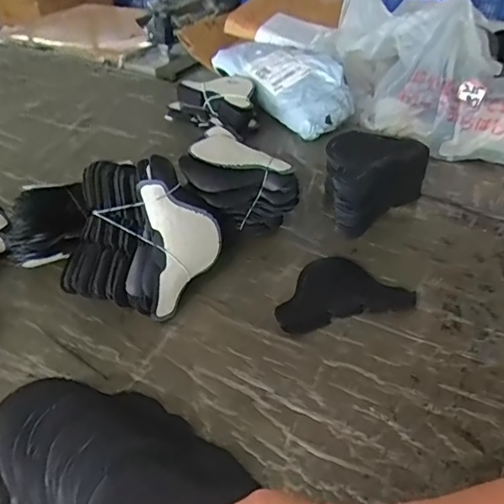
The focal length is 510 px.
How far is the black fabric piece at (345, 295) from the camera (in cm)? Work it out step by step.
Endpoints: (278, 322), (414, 291)
Actual size ≈ 14.7 cm
Size in pixels = √((414 − 278)² + (322 − 291)²) = 139 px
Depth = focal length × actual size ÷ size in pixels = 510 × 14.7 ÷ 139 = 53.9 cm
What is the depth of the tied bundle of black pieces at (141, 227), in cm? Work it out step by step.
Endpoints: (155, 155), (156, 320)
Actual size ≈ 17.1 cm
Size in pixels = √((156 − 155)² + (320 − 155)²) = 165 px
Depth = focal length × actual size ÷ size in pixels = 510 × 17.1 ÷ 165 = 52.9 cm
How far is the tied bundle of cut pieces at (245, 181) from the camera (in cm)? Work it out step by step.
Endpoints: (189, 145), (281, 223)
Actual size ≈ 14.2 cm
Size in pixels = √((281 − 189)² + (223 − 145)²) = 121 px
Depth = focal length × actual size ÷ size in pixels = 510 × 14.2 ÷ 121 = 59.9 cm
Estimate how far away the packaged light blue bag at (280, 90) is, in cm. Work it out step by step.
Endpoints: (234, 43), (338, 126)
Actual size ≈ 22.2 cm
Size in pixels = √((338 − 234)² + (126 − 43)²) = 133 px
Depth = focal length × actual size ÷ size in pixels = 510 × 22.2 ÷ 133 = 85.1 cm
